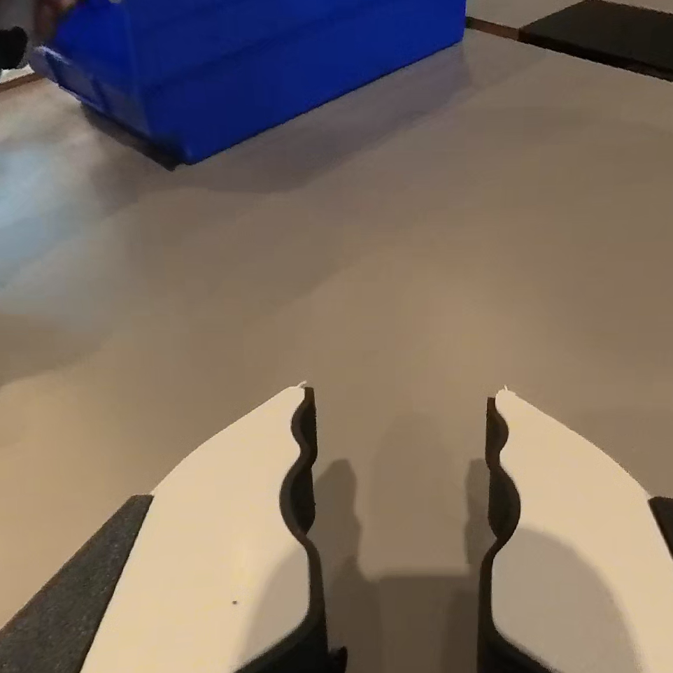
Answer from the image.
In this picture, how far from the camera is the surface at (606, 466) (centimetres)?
About 9.1 centimetres from the camera.
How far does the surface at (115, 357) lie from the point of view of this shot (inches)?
The camera is 10.8 inches from the surface at (115, 357).
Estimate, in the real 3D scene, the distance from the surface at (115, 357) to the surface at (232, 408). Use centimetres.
They're about 7.2 centimetres apart.
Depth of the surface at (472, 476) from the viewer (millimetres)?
Maybe 189 millimetres.
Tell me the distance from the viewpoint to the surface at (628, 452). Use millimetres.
I'd estimate 184 millimetres.
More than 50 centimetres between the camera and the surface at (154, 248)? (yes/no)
no
